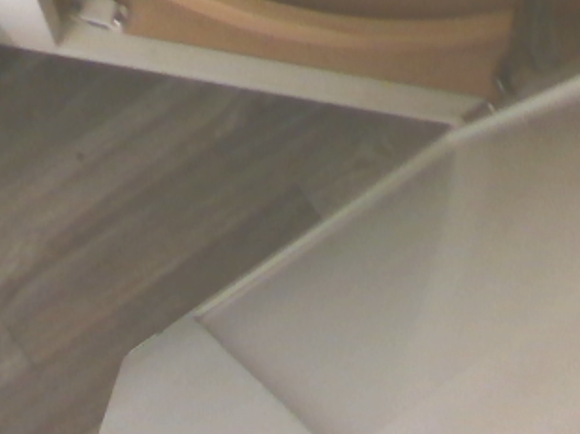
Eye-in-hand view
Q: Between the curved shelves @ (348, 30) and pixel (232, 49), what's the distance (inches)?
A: Roughly 3.9 in in a straight line.
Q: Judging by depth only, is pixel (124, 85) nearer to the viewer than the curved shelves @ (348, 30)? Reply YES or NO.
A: NO
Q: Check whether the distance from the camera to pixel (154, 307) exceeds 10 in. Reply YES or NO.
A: YES
